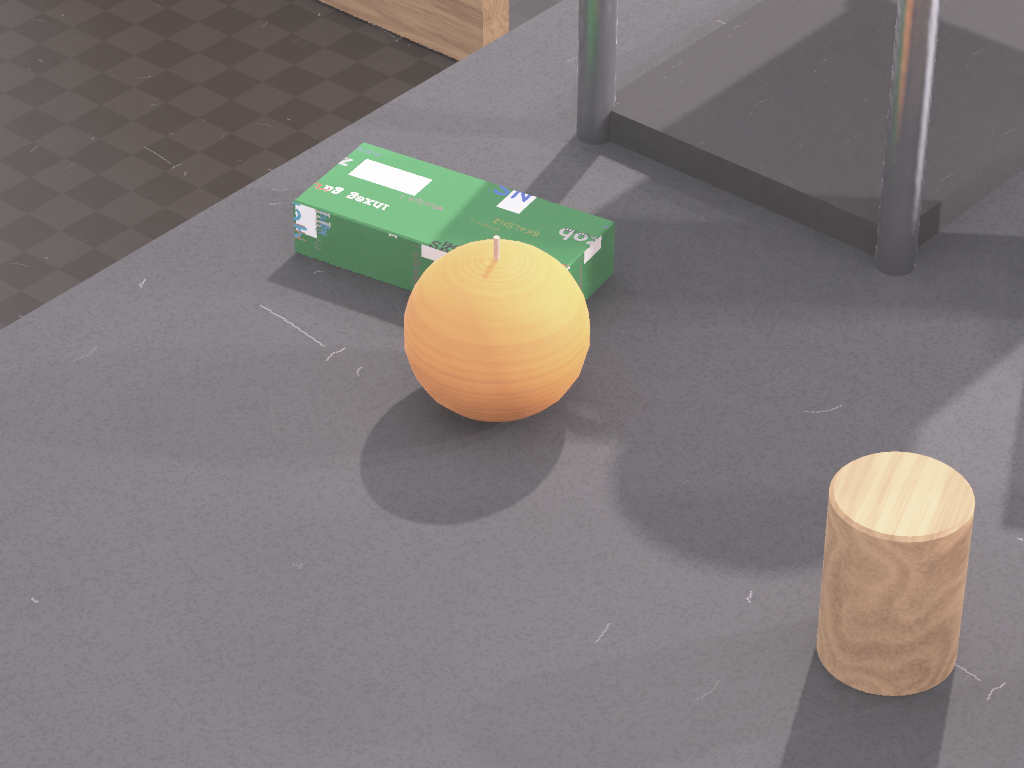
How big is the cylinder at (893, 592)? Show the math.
Actual size ≈ 8.7 cm
Edge pixels: (885, 695), (905, 452)
Size in the image = √((905 - 885)² + (695 - 452)²) = 244 px
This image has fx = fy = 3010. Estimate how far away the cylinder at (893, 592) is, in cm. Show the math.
Distance = focal length × actual size / size in the image = 3010 × 8.7 / 244 = 107.3 cm
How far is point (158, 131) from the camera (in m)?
2.864
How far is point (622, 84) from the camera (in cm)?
142.8
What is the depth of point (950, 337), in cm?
126.0
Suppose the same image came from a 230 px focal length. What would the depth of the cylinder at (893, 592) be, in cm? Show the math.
Distance = focal length × actual size / size in the image = 230 × 8.7 / 244 = 8.2 cm
